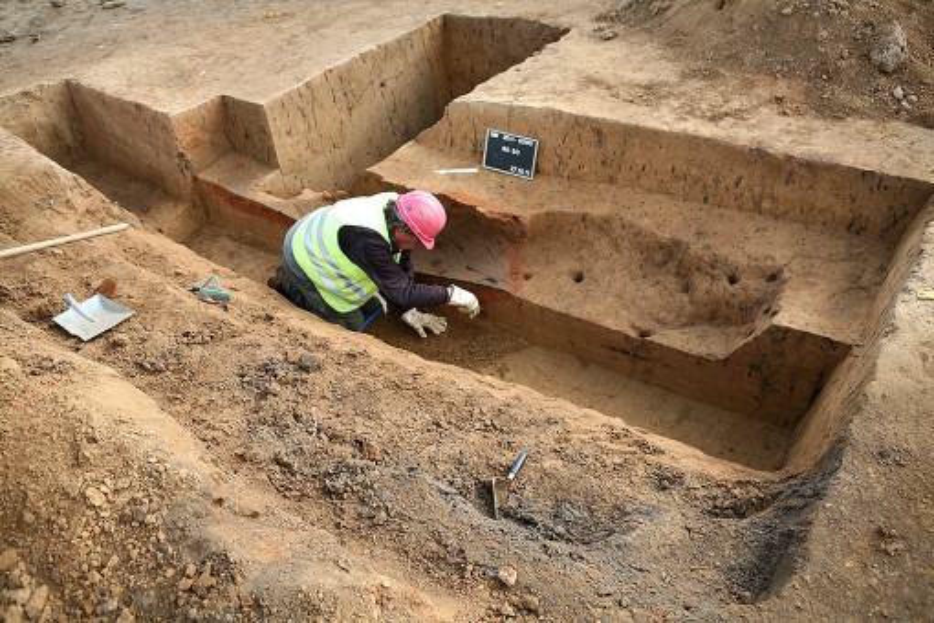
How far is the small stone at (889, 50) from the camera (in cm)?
499.6
